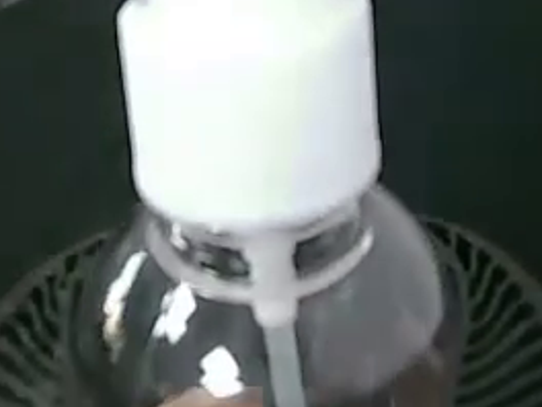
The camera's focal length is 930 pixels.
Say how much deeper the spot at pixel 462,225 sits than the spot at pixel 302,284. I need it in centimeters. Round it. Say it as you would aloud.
Twenty centimetres.
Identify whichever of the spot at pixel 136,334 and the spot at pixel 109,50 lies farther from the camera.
The spot at pixel 109,50.
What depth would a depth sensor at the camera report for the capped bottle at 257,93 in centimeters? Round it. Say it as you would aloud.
Nine centimetres.
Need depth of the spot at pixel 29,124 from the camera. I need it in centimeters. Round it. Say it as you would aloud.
Thirty-three centimetres.
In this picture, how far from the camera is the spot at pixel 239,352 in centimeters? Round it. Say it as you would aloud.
Ten centimetres.
